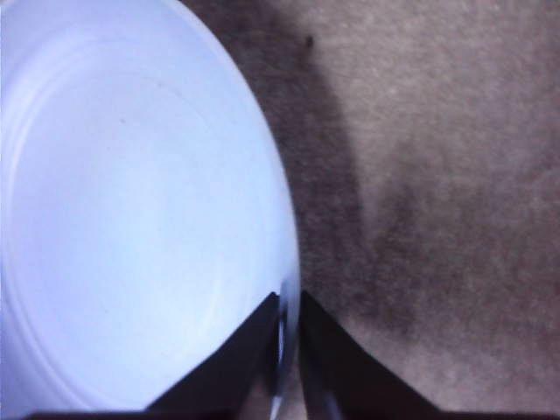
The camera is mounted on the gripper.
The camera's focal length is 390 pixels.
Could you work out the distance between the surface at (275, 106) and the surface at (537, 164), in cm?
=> 7.9cm
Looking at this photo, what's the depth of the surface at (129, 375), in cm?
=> Maybe 16.1cm.
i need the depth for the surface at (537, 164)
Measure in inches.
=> 4.0in or so.
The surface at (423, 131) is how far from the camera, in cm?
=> Looks like 11.2cm.
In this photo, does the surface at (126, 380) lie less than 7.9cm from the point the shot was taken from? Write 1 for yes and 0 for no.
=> 0
